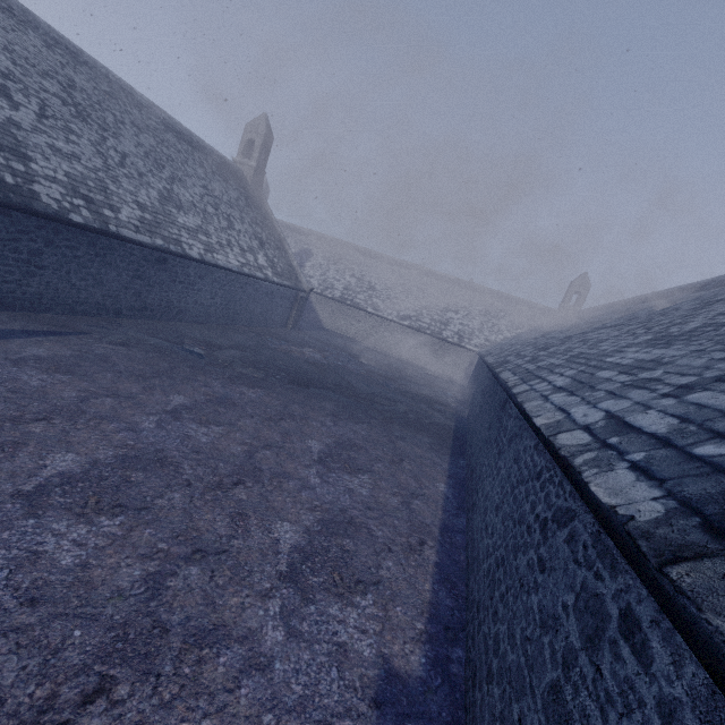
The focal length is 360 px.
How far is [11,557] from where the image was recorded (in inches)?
143

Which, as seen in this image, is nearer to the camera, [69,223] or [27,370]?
[27,370]

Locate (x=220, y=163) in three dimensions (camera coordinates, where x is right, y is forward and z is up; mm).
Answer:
(-8616, 21969, 12048)

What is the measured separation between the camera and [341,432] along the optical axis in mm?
10031

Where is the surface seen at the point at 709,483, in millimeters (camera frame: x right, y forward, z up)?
(2075, 2166, -721)

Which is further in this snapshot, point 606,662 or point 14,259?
point 14,259

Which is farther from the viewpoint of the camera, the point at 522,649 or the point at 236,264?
the point at 236,264

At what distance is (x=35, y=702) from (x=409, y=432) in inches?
407

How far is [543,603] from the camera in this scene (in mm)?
3035

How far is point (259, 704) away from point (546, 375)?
7.05m

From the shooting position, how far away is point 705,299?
10062 millimetres

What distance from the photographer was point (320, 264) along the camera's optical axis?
3738 cm

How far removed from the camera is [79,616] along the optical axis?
3328 millimetres

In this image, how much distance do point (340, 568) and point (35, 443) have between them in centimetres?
481

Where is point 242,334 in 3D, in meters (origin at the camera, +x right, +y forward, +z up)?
(-5.94, 18.03, 1.38)

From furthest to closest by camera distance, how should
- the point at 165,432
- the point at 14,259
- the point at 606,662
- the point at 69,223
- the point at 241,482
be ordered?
the point at 69,223
the point at 14,259
the point at 165,432
the point at 241,482
the point at 606,662

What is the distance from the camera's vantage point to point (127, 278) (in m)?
12.9

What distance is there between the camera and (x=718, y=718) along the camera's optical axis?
54.1 inches

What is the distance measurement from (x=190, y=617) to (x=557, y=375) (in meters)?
6.97

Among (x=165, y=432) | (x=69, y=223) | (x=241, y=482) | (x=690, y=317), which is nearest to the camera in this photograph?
(x=241, y=482)

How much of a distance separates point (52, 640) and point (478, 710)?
12.6 ft

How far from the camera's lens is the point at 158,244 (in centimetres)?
1339

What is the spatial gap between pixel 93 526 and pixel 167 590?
4.27 feet
